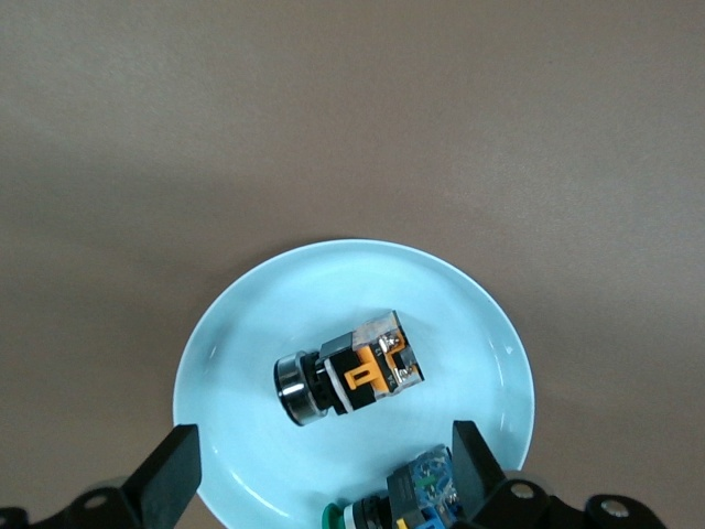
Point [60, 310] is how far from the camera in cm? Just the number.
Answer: 22.8
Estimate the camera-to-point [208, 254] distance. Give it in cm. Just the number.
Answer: 22.5
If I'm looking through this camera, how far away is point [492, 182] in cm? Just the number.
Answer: 22.1
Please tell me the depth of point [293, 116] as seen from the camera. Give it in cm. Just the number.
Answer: 21.4
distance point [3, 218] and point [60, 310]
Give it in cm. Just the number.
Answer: 5.4
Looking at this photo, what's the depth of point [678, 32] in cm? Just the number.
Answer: 21.0
